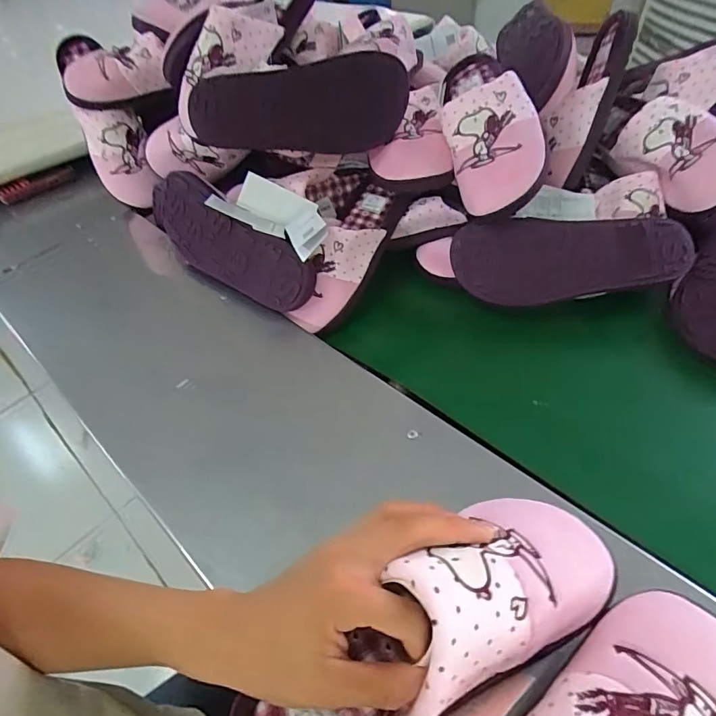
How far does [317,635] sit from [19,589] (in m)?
0.231

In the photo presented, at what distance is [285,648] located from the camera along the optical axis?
0.242 m

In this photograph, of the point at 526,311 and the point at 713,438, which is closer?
the point at 713,438

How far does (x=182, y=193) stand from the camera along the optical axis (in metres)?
0.568

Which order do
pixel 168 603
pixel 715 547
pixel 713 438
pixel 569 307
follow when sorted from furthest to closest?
pixel 569 307, pixel 713 438, pixel 715 547, pixel 168 603

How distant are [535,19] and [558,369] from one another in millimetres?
499

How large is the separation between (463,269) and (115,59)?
52.9 centimetres

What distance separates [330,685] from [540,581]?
131 mm

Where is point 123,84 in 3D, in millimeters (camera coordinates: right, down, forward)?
(-316, -369, 600)

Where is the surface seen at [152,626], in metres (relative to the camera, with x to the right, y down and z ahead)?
(-0.126, 0.165, 0.274)

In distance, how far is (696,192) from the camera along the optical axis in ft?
1.691

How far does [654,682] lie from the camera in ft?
0.711

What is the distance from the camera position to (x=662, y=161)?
532 millimetres

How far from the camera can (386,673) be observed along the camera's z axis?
242 millimetres

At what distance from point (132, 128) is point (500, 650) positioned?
2.466ft

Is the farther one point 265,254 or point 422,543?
point 265,254

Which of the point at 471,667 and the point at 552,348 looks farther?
the point at 552,348

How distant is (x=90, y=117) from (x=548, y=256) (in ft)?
2.108

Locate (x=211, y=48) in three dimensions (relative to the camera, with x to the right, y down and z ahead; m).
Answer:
(-0.171, -0.361, 0.519)

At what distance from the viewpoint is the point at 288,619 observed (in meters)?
0.248

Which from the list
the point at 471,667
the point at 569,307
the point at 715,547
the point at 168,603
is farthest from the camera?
the point at 569,307

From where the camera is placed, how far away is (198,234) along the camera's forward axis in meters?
0.571

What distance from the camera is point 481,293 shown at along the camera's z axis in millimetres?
533
